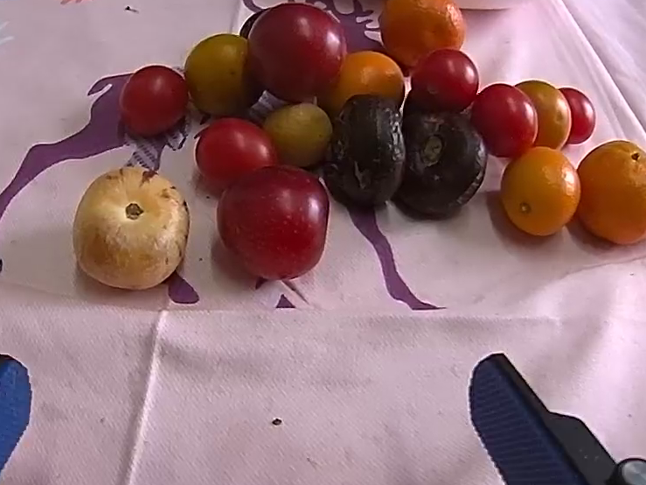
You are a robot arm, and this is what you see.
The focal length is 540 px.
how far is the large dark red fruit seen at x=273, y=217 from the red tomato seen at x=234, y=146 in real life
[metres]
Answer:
about 0.041 m
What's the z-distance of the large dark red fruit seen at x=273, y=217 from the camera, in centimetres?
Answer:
about 17.2 cm
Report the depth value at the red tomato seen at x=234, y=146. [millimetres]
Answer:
about 200 mm
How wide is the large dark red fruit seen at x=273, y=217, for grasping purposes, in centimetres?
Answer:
about 3.6 cm
